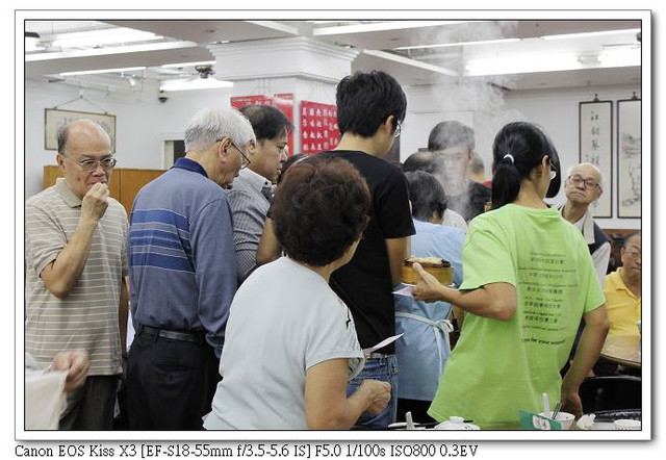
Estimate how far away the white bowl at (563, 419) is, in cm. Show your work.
Edges: (554, 419), (575, 419)
True size: about 5.5 cm
Size in pixels = 575 - 554 = 21 px
Focal length: about 770 px
Distance = focal length * true size / size in pixels = 770 * 5.5 / 21 = 201.7 cm
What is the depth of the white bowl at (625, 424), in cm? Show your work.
Edges: (613, 424), (641, 424)
True size: about 7.2 cm
Size in pixels = 641 - 613 = 28 px
Distance = focal length * true size / size in pixels = 770 * 7.2 / 28 = 198.0 cm
